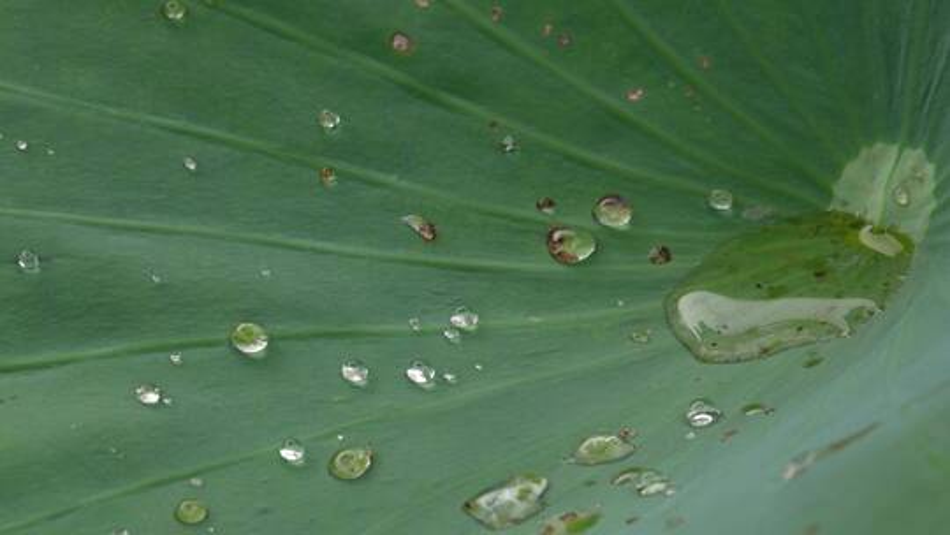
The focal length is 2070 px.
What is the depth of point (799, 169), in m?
0.43
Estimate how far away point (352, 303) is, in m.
0.42
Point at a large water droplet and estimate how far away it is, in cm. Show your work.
Pixel: (785, 287)
Edges: (671, 324), (912, 247)
Span in pixels = sqrt((912 - 671)^2 + (324 - 247)^2) = 253 px
Actual span ≈ 5.2 cm
Depth = focal length * actual span / span in pixels = 2070 * 5.2 / 253 = 42.5 cm
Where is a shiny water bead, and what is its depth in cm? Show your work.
Pixel: (509, 502)
Edges: (468, 514), (546, 488)
Span in pixels = sqrt((546 - 468)^2 + (514 - 488)^2) = 82 px
Actual span ≈ 1.6 cm
Depth = focal length * actual span / span in pixels = 2070 * 1.6 / 82 = 40.4 cm
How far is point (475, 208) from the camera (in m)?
0.43
